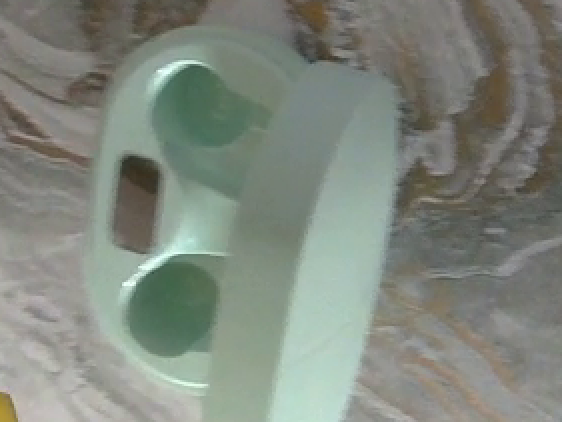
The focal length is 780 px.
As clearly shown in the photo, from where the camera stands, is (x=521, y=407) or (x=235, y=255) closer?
(x=235, y=255)

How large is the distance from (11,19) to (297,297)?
9.4cm

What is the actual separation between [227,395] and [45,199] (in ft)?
0.266

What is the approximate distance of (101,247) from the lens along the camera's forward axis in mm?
131

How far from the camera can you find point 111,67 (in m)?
0.142

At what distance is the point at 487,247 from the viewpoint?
0.412 ft

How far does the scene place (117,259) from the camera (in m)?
0.130

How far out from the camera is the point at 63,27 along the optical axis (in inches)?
5.63

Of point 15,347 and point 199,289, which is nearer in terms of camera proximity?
point 199,289

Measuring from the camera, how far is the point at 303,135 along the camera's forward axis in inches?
3.40

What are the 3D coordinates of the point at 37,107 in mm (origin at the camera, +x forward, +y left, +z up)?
(149, 47, 20)

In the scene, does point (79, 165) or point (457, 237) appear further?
point (79, 165)

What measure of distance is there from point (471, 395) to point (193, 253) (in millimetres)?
52

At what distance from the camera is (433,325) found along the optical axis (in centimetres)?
13.2

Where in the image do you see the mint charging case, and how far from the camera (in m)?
(187,251), 0.126 m

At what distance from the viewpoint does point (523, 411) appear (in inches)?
5.12

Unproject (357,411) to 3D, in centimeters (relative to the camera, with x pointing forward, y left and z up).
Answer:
(14.1, -1.3, -3.5)

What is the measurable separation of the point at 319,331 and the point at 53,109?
0.259ft
